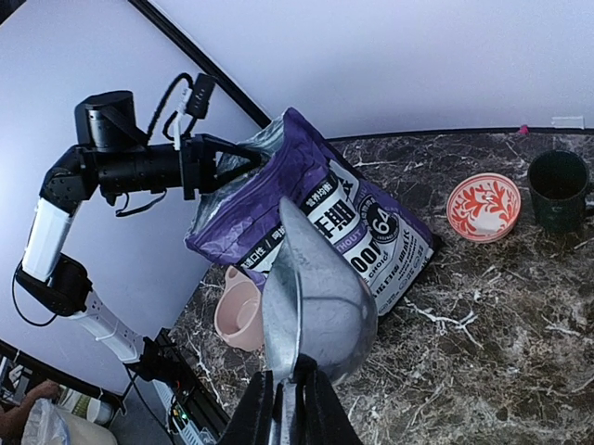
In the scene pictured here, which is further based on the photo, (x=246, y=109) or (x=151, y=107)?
(x=246, y=109)

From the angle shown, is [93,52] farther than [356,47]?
Yes

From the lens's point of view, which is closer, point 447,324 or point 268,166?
point 268,166

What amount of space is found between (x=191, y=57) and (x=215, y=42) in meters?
0.110

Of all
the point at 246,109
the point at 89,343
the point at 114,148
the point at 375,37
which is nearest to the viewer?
the point at 114,148

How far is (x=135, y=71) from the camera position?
0.753 meters

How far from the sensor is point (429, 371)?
36.8cm

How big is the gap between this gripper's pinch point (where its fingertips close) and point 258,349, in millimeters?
542

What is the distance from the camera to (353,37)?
0.556 metres

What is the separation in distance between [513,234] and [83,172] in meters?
0.585

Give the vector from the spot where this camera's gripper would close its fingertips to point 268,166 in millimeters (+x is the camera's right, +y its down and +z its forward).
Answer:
(-19, -105, 200)

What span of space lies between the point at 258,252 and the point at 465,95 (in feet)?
1.642

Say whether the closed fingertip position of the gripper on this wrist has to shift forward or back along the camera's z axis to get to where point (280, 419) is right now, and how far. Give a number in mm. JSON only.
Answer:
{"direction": "back", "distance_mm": 27}

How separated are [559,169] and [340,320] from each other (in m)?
0.436

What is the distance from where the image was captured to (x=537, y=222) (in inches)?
14.36

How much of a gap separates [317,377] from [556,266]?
1.382 ft

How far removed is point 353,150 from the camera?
775 mm

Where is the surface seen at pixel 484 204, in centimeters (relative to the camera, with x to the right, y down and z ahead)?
(30.5, -2.9, 43.2)

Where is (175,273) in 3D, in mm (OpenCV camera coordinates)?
(-333, 150, 895)

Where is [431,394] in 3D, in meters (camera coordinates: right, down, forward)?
(0.186, 0.224, 0.346)

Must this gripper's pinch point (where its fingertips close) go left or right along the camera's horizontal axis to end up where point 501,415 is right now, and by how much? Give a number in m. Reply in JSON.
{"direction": "right", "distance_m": 0.251}

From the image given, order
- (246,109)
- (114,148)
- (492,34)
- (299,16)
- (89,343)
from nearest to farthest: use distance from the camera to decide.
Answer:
(114,148) < (492,34) < (299,16) < (89,343) < (246,109)

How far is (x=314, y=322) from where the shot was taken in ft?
0.314

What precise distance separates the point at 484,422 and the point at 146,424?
2.556 feet

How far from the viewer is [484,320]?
35.6 centimetres

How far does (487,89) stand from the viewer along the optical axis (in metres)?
0.474

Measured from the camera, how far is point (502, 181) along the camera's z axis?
39.1 cm
